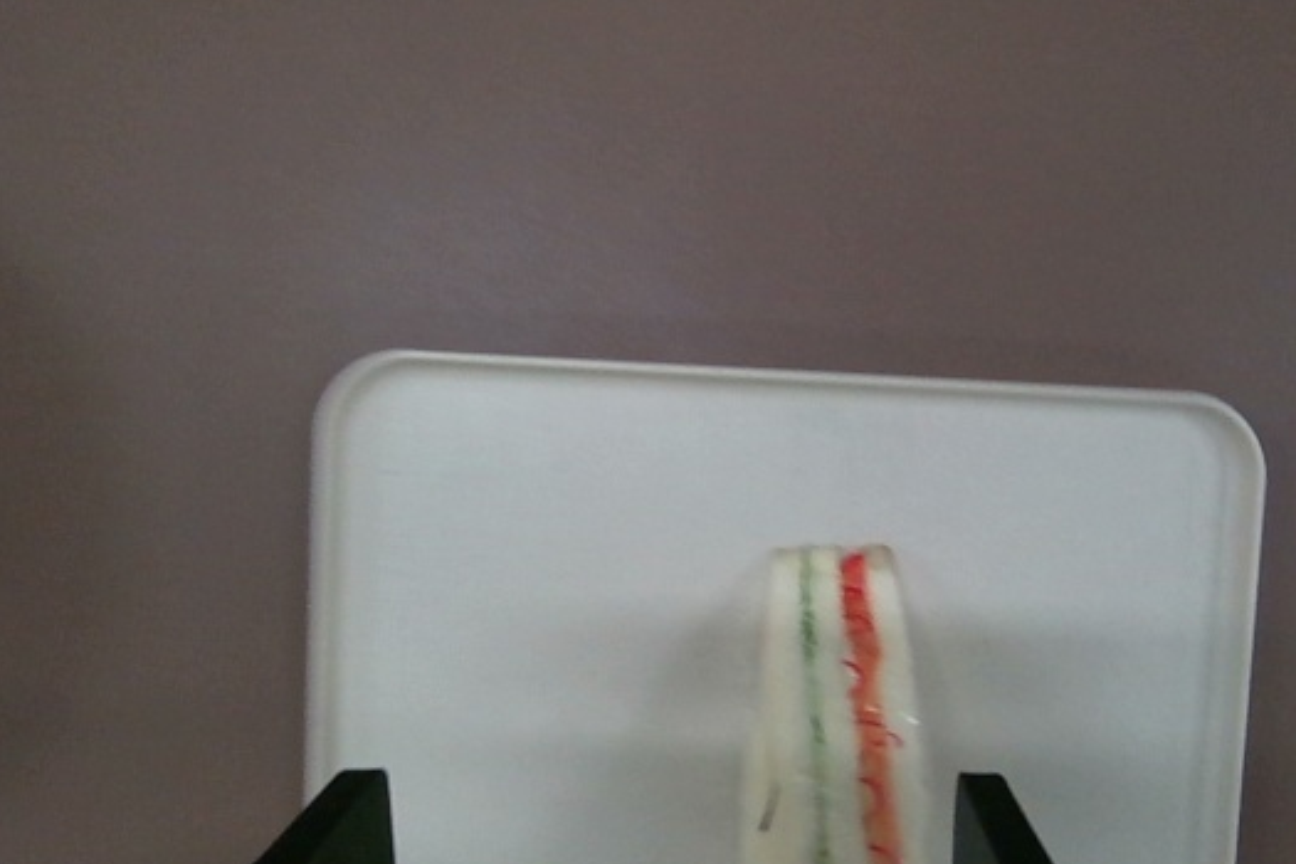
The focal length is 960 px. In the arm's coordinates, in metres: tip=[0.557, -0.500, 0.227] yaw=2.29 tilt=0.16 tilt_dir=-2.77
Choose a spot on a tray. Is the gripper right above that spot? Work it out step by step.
Tray: at (544, 534)
Going straight down, the gripper lands at: (689, 600)
Gap right in the picture ≈ -0.058 m
Gap up in the picture ≈ 0.028 m
Picture right, in the arm's axes = (cos(yaw), sin(yaw)) = (cos(2.29), sin(2.29)) = (-0.659, 0.752)
Picture up, in the arm's axes = (-sin(yaw), cos(yaw)) = (-0.752, -0.659)
Move = gap right * picture right + gap up * picture up = -0.058 * (-0.659, 0.752) + 0.028 * (-0.752, -0.659) = (0.017, -0.062) m
Goal = tip + move = (0.557, -0.500) + (0.017, -0.062) = (0.574, -0.562) m
Distance to move = sqrt(0.017^2 + (-0.062)^2) = 0.064 m
Lined up (within 0.02 m)? 0.064 >= 0.02, so no
